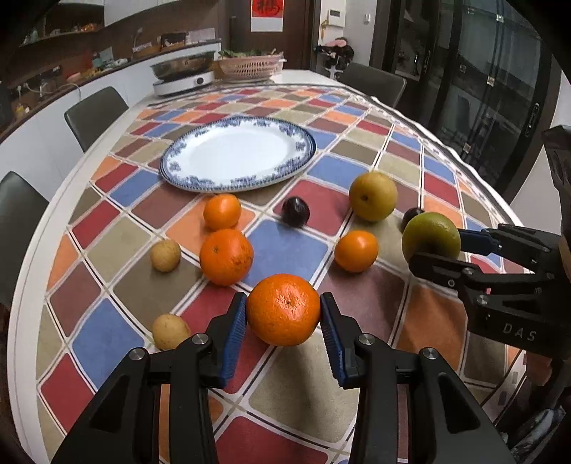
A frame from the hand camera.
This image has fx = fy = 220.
Prompt: Which one's nearer, the pan near column 185, row 66 or the large orange near column 283, row 309?
Response: the large orange

Prompt: Estimate the true distance between the fruit near column 430, row 235 and the large orange near column 283, row 309. A rough figure will do.
Response: 0.11 meters

Prompt: depth of the yellow pear near column 373, row 196
A rough figure will do.
Response: 0.18 meters

Prompt: Okay, the pink basket near column 249, row 66 versus the empty blue-rimmed white plate near column 213, row 183: which one's closer to the camera?
Response: the empty blue-rimmed white plate

